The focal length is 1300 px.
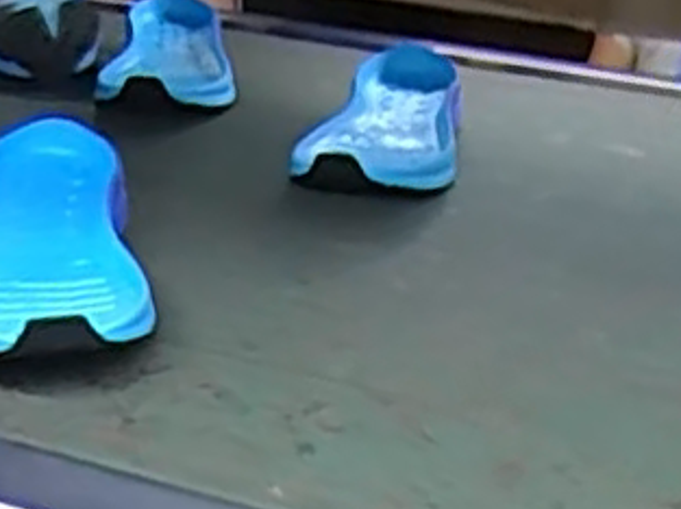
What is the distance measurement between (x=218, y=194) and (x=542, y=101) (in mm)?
377

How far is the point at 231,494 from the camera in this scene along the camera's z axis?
49.7 cm

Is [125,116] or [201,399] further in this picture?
[125,116]

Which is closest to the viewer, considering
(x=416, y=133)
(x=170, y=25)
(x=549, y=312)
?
(x=549, y=312)

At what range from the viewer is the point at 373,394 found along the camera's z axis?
582mm

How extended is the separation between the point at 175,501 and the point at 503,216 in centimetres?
38.2

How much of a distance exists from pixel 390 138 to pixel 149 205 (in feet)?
0.65

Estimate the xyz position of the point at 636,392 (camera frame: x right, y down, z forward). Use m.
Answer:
(0.135, 0.063, 0.588)

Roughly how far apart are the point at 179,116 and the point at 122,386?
40.4 cm

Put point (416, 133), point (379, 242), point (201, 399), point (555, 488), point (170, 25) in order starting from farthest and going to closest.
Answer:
point (170, 25) → point (416, 133) → point (379, 242) → point (201, 399) → point (555, 488)

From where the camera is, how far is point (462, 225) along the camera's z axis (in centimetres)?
80.1

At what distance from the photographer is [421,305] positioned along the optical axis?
680 millimetres

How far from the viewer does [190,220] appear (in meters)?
0.78

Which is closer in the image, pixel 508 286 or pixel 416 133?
pixel 508 286

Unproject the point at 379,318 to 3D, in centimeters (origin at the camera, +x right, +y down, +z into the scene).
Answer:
(2.0, 3.2, 66.0)

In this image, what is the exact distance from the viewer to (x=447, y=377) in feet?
1.96

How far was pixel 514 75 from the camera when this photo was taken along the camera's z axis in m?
1.13

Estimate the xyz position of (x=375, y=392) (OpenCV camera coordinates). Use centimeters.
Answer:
(1.6, 6.2, 58.4)

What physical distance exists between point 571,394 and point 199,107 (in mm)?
462

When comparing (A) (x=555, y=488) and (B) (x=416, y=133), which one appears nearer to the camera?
(A) (x=555, y=488)

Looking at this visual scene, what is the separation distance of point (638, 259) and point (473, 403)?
208 mm

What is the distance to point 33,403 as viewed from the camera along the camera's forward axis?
575 mm

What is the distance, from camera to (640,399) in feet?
1.90
